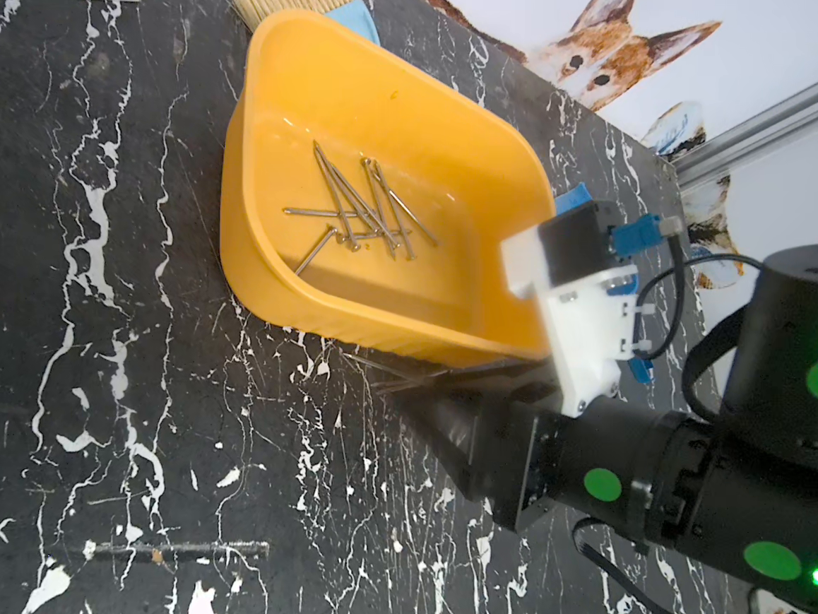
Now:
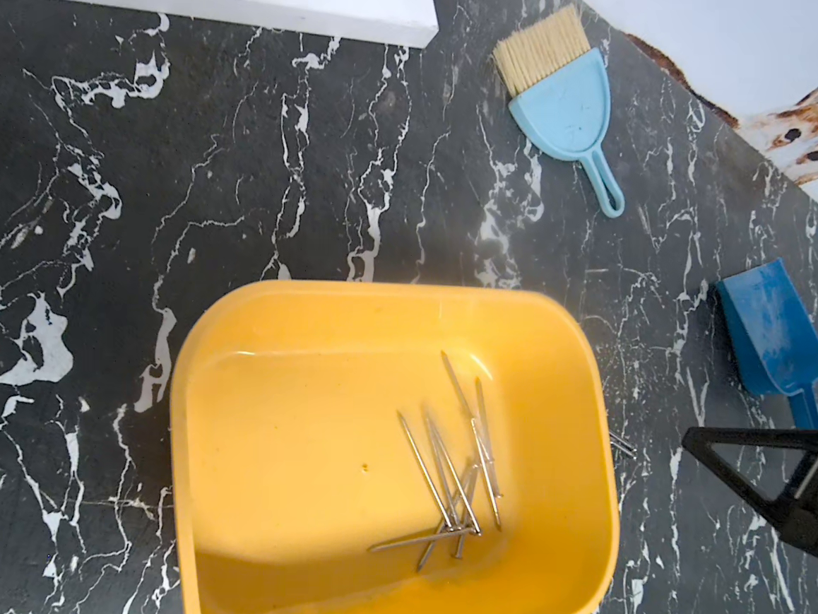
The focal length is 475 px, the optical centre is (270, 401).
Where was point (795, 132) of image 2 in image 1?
[577, 59]
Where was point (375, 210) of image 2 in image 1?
[97, 192]
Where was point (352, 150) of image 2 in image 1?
[54, 124]
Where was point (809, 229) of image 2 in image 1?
[609, 151]
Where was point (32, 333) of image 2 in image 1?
out of view
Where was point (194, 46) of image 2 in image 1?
out of view
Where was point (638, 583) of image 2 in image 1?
[485, 542]
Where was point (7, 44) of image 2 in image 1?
out of view
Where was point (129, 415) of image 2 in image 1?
out of view
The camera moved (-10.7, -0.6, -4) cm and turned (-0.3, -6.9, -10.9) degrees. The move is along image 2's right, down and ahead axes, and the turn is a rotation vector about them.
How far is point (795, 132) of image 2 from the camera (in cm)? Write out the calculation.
In image 1: (577, 59)
Lens distortion: small, but non-square pixels can throw off triangulation
Depth by eye ≈ 49.4 cm
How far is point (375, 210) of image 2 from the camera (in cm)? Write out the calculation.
In image 1: (97, 192)
Lens distortion: small, but non-square pixels can throw off triangulation
Depth by eye ≈ 30.1 cm
